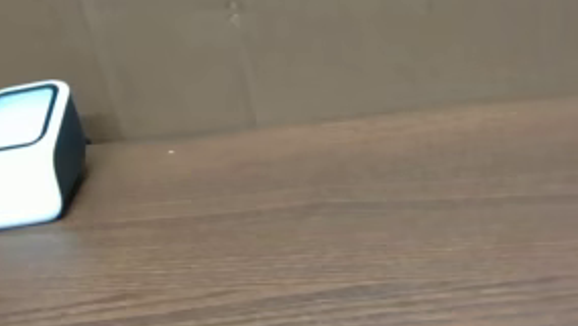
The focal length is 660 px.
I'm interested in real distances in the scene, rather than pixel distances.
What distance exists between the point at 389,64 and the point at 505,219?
0.712 feet

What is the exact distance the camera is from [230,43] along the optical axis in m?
0.632

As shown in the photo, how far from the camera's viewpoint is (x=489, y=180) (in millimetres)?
498

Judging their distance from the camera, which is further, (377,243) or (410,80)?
(410,80)

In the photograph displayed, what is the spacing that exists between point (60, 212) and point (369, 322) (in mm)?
305

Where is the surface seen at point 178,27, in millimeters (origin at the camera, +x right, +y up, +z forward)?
(-108, 131, 632)

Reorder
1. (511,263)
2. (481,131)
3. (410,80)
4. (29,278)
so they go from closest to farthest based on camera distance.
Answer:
(511,263) → (29,278) → (481,131) → (410,80)

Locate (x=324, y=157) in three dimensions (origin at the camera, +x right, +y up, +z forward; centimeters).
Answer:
(3.0, 0.5, 57.6)

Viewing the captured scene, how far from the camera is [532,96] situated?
2.003ft

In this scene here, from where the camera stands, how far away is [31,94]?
600 millimetres

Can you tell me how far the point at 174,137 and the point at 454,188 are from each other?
1.009 feet

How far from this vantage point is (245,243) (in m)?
0.477

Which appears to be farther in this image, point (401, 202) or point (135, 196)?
point (135, 196)

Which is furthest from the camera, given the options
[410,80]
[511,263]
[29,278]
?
[410,80]

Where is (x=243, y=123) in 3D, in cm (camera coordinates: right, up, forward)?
(-4.7, 4.1, 67.0)

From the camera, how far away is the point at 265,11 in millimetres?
611

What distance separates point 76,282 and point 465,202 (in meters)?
0.284

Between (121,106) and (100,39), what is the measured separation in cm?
7.4

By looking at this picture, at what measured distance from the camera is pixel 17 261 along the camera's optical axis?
508 millimetres

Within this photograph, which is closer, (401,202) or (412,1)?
(401,202)

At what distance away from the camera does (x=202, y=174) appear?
58.9 centimetres

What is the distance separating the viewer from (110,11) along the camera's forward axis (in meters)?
0.635

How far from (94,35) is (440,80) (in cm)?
34.0
